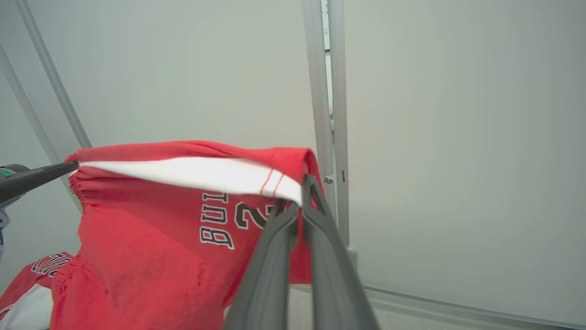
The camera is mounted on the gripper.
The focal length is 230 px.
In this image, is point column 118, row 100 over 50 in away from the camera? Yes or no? no
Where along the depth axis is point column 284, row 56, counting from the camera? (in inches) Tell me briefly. Point column 284, row 56 sits 20.9 in from the camera.
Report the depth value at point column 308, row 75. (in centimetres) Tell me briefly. The range from the camera to point column 308, row 75 is 53.1 cm.
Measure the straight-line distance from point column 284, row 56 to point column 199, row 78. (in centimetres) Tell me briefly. The 3D distance between point column 284, row 56 and point column 199, row 78 comes to 26.1 cm.
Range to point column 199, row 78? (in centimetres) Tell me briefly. Looking through the camera, point column 199, row 78 is about 62.7 cm away.
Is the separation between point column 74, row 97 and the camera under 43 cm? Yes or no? no
